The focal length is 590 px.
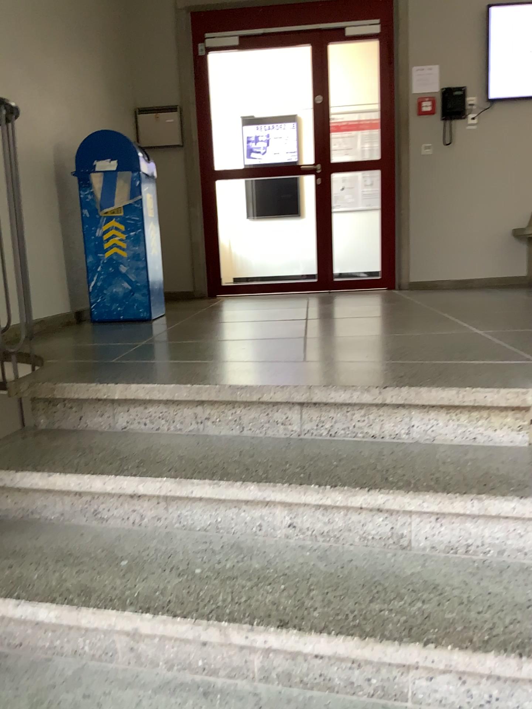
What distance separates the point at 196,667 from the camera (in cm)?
123

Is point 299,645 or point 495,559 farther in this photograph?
point 495,559

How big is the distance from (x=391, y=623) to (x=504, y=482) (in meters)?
0.46

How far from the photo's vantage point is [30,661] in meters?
1.30

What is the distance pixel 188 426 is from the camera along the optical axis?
1783 millimetres

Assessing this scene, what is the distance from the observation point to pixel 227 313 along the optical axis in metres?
3.61

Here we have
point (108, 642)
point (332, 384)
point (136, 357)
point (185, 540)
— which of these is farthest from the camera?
point (136, 357)

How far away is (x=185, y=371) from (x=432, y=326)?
1.25 meters

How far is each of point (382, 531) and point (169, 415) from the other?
749 millimetres

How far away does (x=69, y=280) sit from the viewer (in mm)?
3514

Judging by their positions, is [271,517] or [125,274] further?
[125,274]

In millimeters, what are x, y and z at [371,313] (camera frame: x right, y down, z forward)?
(584, -185, 3232)

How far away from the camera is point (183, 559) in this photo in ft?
4.54

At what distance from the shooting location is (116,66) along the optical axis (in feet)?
15.1

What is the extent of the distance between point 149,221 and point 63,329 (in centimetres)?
82

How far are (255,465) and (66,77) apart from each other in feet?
10.0

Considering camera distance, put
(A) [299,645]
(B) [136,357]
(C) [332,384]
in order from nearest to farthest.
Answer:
(A) [299,645]
(C) [332,384]
(B) [136,357]

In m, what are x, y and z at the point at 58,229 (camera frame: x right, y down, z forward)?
(-1.20, -0.68, 3.43)

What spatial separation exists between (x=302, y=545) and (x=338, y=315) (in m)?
1.93

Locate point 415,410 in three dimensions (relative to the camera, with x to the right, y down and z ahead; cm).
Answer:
(42, 18, 163)

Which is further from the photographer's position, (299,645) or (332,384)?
(332,384)

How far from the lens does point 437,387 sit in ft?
5.33

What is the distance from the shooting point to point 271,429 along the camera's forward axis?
67.9 inches
